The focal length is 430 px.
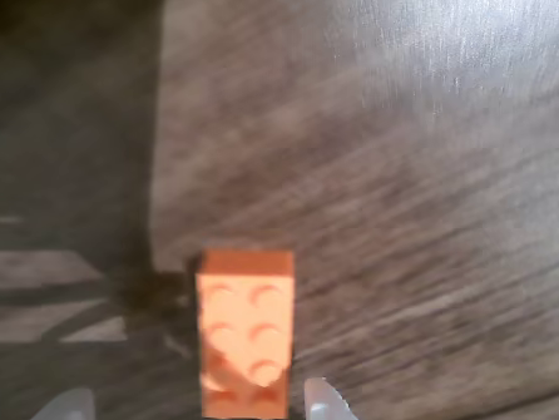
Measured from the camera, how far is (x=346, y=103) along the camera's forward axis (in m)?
0.096

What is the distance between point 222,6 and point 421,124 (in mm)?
48

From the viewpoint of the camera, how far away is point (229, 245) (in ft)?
0.340

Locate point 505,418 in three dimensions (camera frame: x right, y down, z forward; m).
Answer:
(0.060, 0.055, 0.117)

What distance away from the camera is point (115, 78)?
0.094 m

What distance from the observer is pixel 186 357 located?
0.367 ft

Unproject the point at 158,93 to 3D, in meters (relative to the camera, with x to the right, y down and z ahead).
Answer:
(-0.026, -0.025, 0.095)

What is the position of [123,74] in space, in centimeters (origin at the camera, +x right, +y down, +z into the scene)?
(-3.4, -2.9, 9.4)

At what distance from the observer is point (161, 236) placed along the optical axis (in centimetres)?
10.3

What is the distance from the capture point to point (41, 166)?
9.8cm

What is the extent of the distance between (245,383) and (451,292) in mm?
54

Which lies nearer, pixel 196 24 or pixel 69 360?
pixel 196 24

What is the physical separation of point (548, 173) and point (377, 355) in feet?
0.187

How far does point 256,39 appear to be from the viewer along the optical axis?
0.092 metres

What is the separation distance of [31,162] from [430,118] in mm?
90

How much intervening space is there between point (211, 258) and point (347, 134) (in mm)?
42

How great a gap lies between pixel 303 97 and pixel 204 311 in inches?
2.02

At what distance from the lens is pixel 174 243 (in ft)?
0.340

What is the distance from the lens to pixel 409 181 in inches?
3.94
